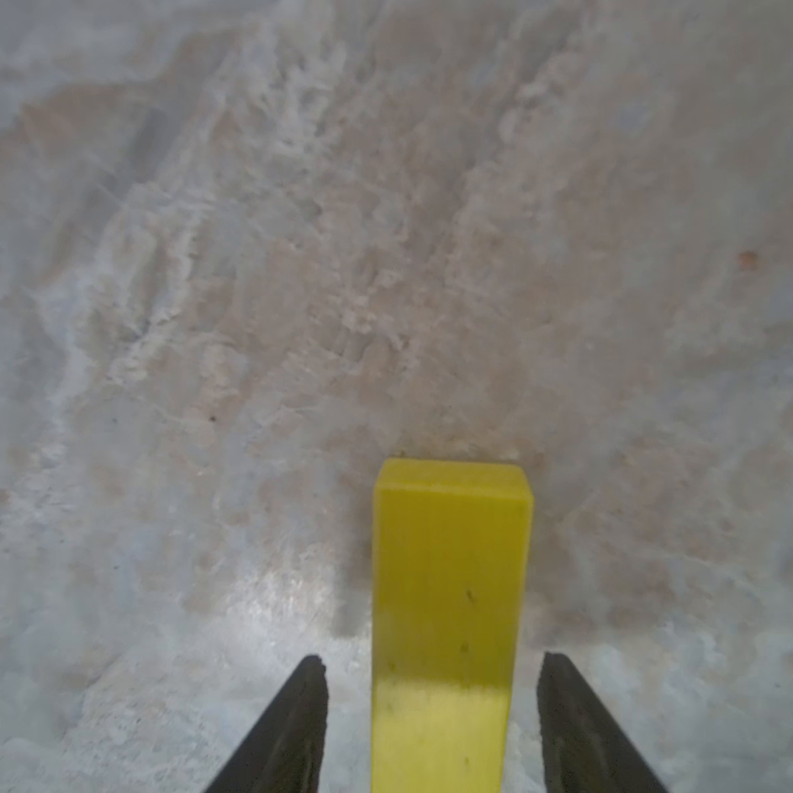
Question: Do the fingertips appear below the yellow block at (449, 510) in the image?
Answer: Yes.

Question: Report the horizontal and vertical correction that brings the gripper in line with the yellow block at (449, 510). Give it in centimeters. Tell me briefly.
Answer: Roughly 0.2 centimeters to the right and 3.9 centimeters up.

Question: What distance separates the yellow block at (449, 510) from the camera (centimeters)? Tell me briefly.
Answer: Depth: 7.9 centimeters.

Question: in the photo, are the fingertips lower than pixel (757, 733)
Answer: No.

